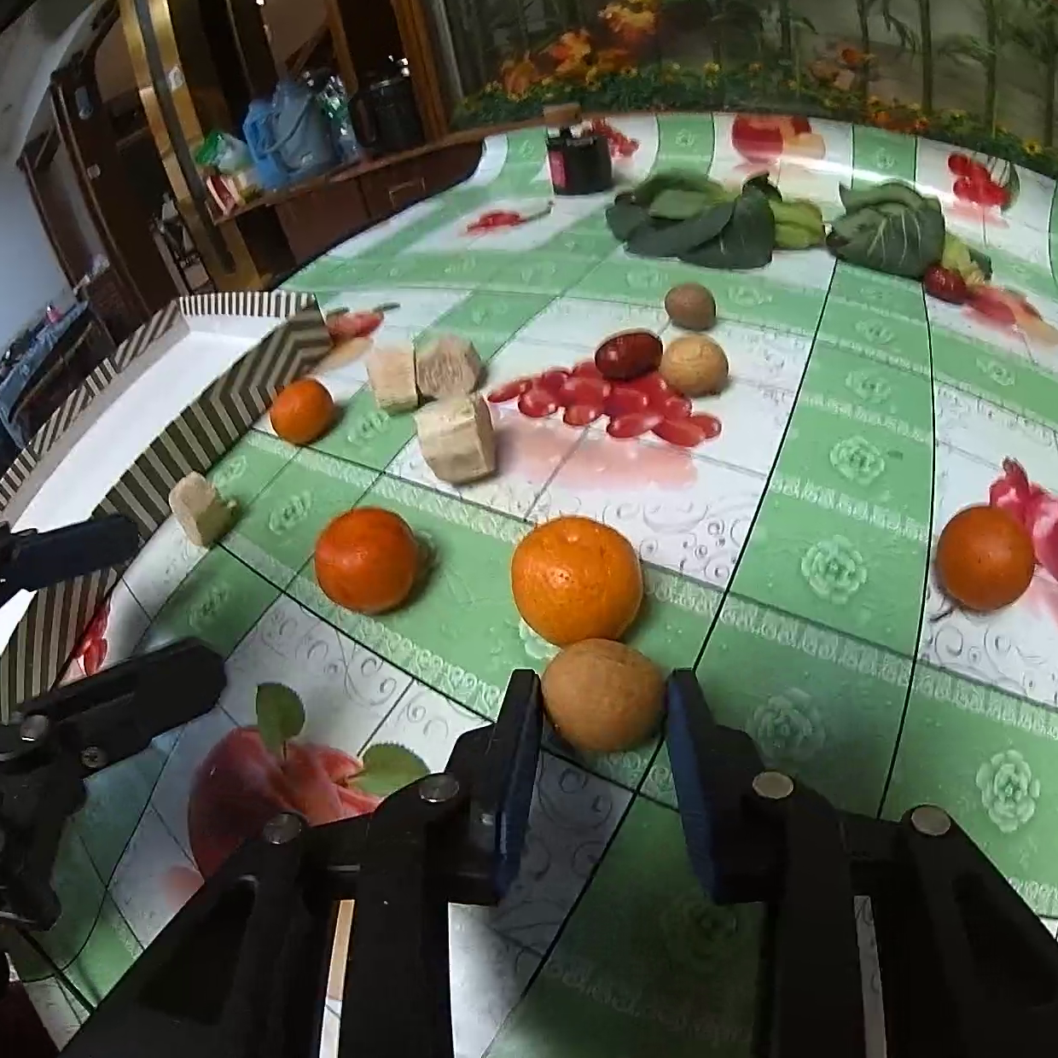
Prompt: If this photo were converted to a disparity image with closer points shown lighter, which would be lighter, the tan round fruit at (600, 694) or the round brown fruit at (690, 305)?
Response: The tan round fruit.

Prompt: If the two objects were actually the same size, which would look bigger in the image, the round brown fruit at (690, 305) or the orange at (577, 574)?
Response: The orange.

